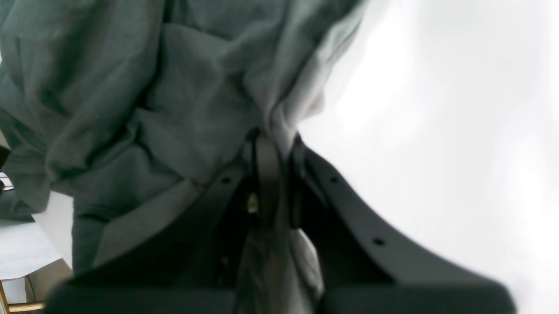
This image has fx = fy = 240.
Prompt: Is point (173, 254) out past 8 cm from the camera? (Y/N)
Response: N.

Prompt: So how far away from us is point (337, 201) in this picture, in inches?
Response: 3 in.

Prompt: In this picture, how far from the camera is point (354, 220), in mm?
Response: 64 mm.

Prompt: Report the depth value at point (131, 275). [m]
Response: 0.05 m.

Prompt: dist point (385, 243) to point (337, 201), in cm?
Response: 2 cm.

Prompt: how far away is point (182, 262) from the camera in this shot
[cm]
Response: 5 cm.

